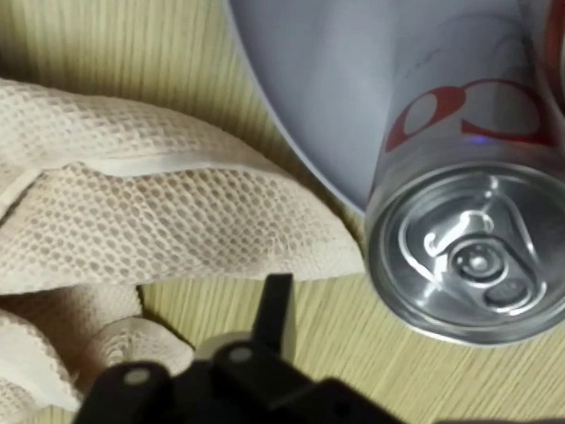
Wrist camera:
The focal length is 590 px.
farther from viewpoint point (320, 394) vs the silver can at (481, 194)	silver can at (481, 194)
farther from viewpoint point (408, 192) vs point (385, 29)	point (385, 29)
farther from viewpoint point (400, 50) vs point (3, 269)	point (3, 269)
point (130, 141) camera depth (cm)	22.3
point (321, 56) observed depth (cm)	21.8
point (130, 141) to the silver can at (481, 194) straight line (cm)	14.2
